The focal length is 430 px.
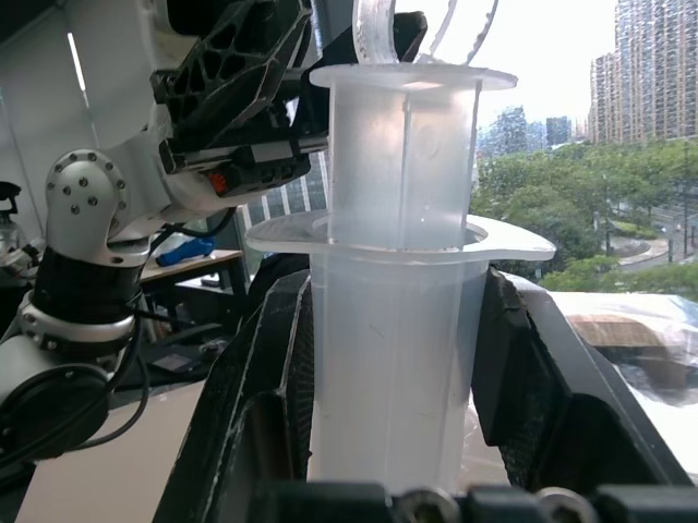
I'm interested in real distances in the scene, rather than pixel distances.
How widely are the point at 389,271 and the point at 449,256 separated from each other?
0.010m

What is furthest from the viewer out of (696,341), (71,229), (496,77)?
(696,341)

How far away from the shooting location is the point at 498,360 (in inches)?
2.82

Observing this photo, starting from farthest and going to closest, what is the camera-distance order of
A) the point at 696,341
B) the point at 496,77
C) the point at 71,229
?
1. the point at 696,341
2. the point at 71,229
3. the point at 496,77

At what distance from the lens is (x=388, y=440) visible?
0.086 metres

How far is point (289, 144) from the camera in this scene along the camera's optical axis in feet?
0.595

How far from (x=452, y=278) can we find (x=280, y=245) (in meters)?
0.034

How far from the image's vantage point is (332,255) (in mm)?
80

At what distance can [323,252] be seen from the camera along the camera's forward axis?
81 mm

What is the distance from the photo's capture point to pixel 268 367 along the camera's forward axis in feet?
0.205

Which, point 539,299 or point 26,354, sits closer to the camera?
point 539,299

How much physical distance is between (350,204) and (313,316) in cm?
2.4

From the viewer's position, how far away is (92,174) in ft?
0.732

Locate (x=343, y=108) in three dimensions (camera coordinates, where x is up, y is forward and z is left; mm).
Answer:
(26, 73, 0)

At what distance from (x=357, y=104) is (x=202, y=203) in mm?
164

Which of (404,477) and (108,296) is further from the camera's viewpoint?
(108,296)

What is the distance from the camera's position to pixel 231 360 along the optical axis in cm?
6.6

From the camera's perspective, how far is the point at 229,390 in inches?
2.37

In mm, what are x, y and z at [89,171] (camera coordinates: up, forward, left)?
(47, 223, 132)

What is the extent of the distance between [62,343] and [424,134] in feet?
0.892

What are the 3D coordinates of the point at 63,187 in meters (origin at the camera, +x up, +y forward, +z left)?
(0.039, 0.225, 0.147)

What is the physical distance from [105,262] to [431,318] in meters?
0.228

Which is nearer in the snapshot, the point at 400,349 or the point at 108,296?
the point at 400,349
